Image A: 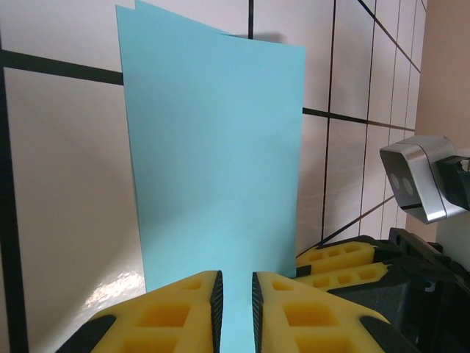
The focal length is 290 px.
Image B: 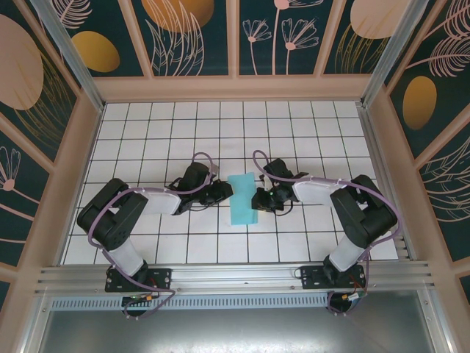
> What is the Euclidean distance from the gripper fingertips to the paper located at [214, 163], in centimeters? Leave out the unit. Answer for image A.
6
